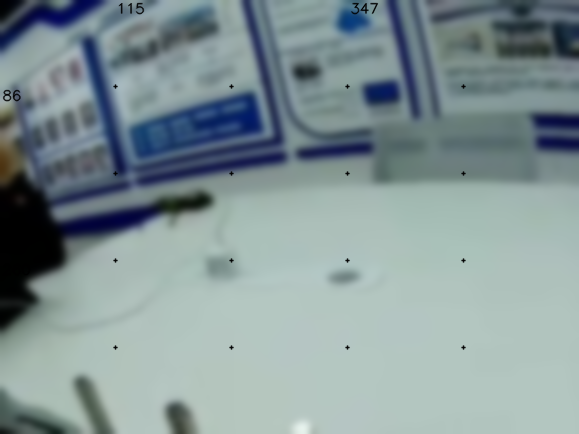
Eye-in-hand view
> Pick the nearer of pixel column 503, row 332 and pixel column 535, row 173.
Pixel column 503, row 332 is closer.
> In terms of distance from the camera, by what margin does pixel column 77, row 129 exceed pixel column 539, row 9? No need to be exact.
Close to 1.5 meters.
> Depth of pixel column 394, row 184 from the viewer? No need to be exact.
Looks like 1.1 meters.
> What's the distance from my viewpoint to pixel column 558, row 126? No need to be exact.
Estimated at 1.8 meters.
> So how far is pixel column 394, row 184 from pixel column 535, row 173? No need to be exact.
Close to 0.4 meters.
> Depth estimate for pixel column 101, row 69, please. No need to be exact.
I'd say 2.9 meters.
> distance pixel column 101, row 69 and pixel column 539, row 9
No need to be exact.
It's about 2.7 meters.
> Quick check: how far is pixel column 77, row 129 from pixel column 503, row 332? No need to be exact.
Estimated: 3.4 meters.
